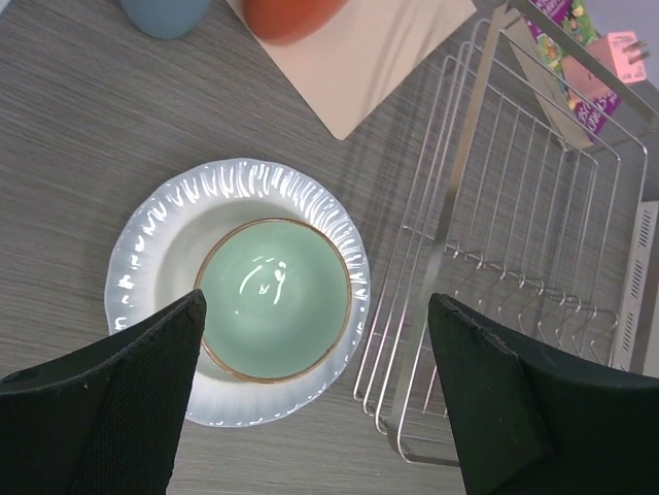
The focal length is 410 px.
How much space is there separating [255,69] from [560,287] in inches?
18.55

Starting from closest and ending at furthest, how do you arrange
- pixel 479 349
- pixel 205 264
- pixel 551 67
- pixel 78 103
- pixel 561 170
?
pixel 479 349 → pixel 205 264 → pixel 78 103 → pixel 551 67 → pixel 561 170

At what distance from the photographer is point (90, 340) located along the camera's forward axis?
0.301 m

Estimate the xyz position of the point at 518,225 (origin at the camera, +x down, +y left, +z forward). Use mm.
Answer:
(-31, -237, 507)

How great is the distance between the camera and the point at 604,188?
0.590 meters

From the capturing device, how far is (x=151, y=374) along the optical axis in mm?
100

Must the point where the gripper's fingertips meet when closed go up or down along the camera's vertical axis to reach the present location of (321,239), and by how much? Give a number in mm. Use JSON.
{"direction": "up", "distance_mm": 26}

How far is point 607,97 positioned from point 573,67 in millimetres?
98

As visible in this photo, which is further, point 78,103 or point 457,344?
point 78,103

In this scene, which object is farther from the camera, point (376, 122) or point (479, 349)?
point (376, 122)

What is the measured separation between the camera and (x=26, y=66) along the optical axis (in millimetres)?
284

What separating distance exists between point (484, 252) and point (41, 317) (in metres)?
0.439

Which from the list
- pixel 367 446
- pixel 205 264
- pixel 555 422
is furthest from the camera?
pixel 367 446

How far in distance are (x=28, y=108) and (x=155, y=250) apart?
0.441 feet

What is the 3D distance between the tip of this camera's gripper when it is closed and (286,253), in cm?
17.6

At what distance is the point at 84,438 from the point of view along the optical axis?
0.233 feet

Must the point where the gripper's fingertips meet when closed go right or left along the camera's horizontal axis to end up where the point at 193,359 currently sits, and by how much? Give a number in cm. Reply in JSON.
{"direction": "left", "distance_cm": 4.2}

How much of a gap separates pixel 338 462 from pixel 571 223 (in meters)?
0.440

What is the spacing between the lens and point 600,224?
0.585 metres

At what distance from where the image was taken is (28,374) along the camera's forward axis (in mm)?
76

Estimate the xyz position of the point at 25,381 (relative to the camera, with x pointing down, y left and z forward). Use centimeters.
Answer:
(2.3, 5.3, 7.0)

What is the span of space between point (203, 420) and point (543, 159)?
503 mm

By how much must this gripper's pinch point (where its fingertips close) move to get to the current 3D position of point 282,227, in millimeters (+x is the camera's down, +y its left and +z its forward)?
(-35, 32, 151)

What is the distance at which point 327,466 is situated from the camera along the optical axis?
0.387 metres

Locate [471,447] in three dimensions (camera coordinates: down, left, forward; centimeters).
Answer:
(5.4, -3.8, 10.9)

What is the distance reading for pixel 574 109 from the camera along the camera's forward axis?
511 millimetres
